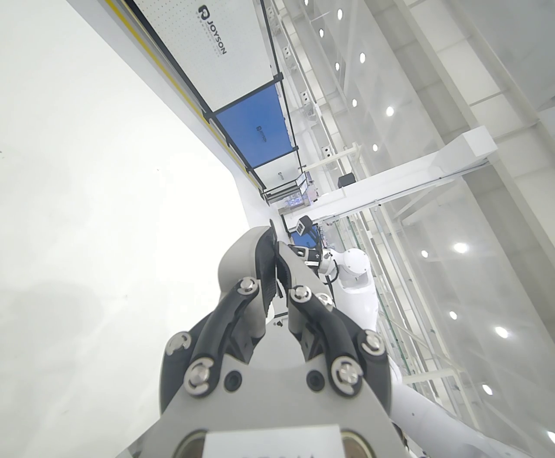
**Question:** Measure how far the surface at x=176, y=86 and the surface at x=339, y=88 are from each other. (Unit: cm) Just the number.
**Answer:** 455

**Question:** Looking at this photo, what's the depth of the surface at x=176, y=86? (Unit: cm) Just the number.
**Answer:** 183

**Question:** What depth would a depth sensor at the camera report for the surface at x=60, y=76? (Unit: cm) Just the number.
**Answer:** 23

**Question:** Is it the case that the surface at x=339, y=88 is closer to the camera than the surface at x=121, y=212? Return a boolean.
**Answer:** false

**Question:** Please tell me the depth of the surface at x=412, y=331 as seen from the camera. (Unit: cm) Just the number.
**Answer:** 458

